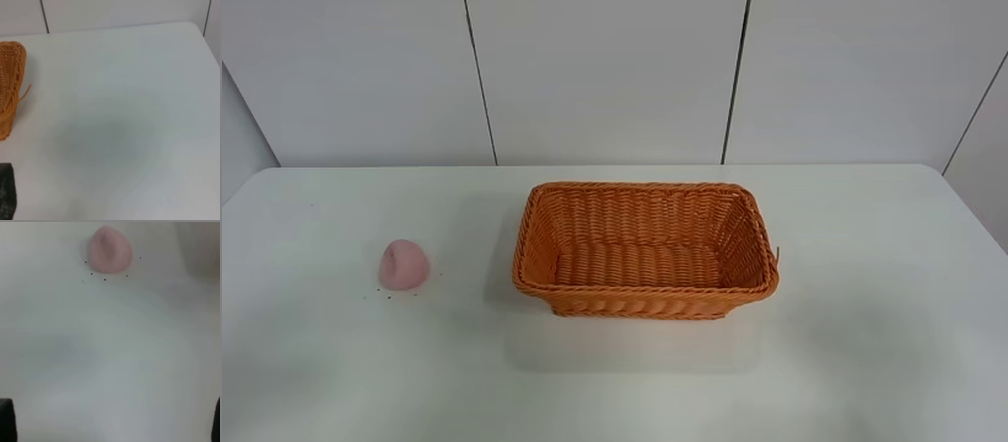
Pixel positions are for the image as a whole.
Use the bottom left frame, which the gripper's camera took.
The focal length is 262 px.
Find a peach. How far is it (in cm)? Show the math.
Location: (109, 248)
Edges: (110, 227), (110, 273)
Apparent size = 273 - 227 = 46 px
Real size ≈ 8.5 cm
Distance = focal length × real size / apparent size = 262 × 8.5 / 46 = 48.4 cm
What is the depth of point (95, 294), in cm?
42.7
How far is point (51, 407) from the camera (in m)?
0.33
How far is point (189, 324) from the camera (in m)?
0.39
